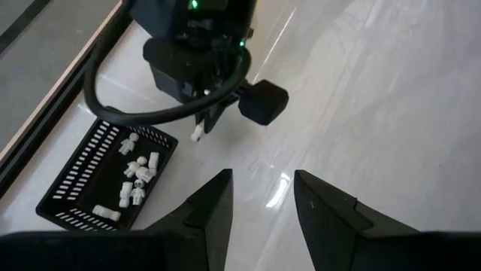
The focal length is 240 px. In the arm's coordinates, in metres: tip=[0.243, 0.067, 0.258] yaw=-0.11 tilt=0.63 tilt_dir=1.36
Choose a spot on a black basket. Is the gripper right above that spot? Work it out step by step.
Black basket: pixel (86, 187)
Spot straight below the gripper: (236, 199)
Offset right in the image ≈ -0.216 m
Offset up in the image ≈ 0.016 m
Image right, in the arm's axes = (cos(yaw), sin(yaw)) = (cos(-0.11), sin(-0.11)) = (0.994, -0.110)
Image up, in the arm's axes = (-sin(yaw), cos(yaw)) = (0.110, 0.994)
Move = offset right × image right + offset up × image up = -0.216 × (0.994, -0.110) + 0.016 × (0.110, 0.994) = (-0.213, 0.040) m
New position = tip + move = (0.243, 0.067) + (-0.213, 0.040) = (0.030, 0.107) m
Length of the move = √((-0.213)² + 0.040²) = 0.217 m
Lined up (within 0.02 m)? 0.217 ≥ 0.02, so no
